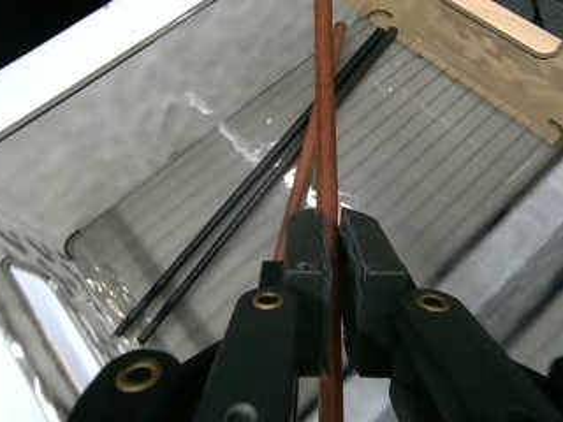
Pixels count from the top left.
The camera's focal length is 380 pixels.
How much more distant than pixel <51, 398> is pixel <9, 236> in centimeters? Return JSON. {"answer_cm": 5}
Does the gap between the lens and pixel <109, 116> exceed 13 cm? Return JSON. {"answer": true}
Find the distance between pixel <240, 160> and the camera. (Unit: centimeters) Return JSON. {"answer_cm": 23}
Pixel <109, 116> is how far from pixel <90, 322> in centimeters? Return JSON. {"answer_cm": 10}
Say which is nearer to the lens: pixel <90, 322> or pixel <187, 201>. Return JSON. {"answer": "pixel <90, 322>"}
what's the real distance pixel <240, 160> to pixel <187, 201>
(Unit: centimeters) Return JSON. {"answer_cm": 4}
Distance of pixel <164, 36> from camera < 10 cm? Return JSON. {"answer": false}
